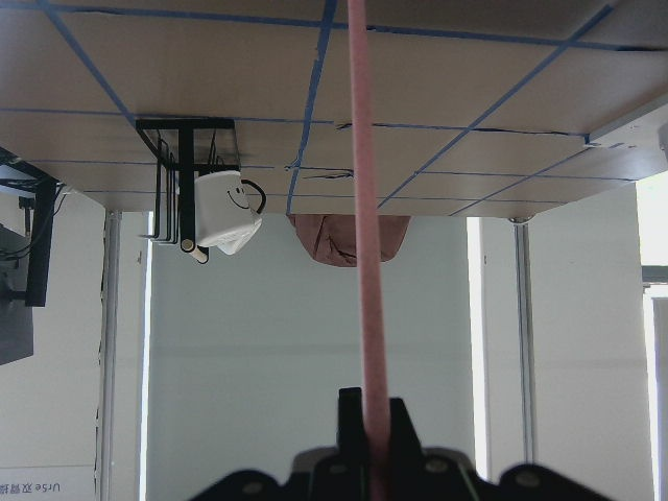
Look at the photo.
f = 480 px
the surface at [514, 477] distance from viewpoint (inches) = 4.1
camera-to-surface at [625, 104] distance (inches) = 24.6
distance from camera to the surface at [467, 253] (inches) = 97.1
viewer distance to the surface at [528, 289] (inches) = 62.4
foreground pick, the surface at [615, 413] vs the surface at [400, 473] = surface at [400, 473]
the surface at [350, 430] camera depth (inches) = 5.2
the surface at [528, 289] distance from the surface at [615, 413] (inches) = 54.3
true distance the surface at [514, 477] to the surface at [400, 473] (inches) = 1.1
